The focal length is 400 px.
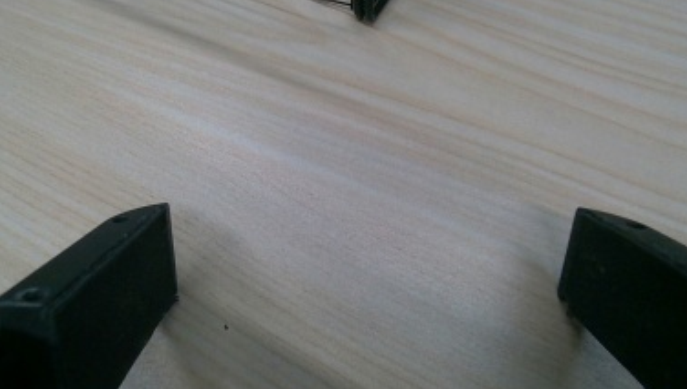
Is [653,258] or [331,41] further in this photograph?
[331,41]

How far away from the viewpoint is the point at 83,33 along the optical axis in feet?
0.433

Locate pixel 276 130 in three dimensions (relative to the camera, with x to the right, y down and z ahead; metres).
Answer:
(-0.020, -0.019, 0.117)

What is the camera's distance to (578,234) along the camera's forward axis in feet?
0.261

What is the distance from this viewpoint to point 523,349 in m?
0.092

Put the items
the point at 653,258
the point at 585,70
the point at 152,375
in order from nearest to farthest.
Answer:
1. the point at 653,258
2. the point at 152,375
3. the point at 585,70

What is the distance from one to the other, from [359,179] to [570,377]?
6.7 centimetres

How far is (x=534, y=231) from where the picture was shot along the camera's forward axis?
10.5cm

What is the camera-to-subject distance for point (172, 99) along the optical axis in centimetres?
12.1

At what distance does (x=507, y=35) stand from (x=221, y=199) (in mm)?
108

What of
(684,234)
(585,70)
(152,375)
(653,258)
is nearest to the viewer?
(653,258)

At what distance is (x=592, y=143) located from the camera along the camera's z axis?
117 millimetres

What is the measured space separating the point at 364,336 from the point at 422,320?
1.4 centimetres

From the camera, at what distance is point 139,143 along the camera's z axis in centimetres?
11.4

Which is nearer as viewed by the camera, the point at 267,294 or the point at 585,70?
the point at 267,294

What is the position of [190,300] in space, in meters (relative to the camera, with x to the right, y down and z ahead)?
(-0.037, 0.026, 0.095)

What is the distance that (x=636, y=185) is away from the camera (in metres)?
0.111

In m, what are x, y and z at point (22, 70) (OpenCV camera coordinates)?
(-0.106, -0.041, 0.125)

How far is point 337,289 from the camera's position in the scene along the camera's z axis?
3.81 inches

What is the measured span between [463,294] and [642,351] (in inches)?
1.42

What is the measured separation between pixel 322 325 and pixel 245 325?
0.059 feet

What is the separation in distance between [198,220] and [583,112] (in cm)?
11.6
